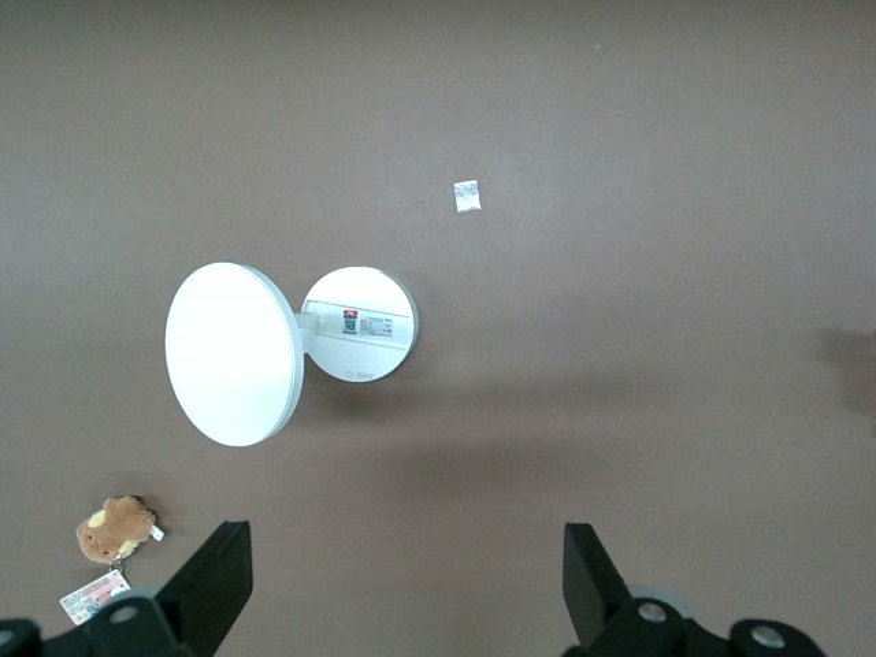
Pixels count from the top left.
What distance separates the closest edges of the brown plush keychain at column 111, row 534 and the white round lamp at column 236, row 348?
26 cm.
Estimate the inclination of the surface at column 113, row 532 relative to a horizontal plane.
13 degrees.
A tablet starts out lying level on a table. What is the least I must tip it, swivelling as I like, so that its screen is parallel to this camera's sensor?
7 degrees.
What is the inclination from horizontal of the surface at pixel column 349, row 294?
8 degrees.
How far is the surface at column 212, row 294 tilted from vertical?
70 degrees.
